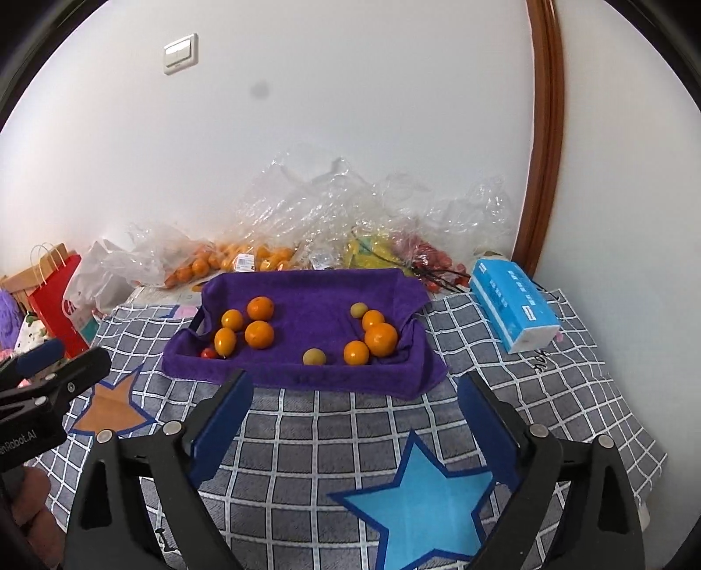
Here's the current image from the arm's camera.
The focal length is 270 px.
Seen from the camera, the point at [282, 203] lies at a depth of 49 centimetres.
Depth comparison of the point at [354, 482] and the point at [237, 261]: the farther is the point at [237, 261].
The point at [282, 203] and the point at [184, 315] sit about 28 centimetres from each other.
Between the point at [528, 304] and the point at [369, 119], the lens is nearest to the point at [528, 304].
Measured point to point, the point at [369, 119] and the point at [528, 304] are 43 centimetres apart.
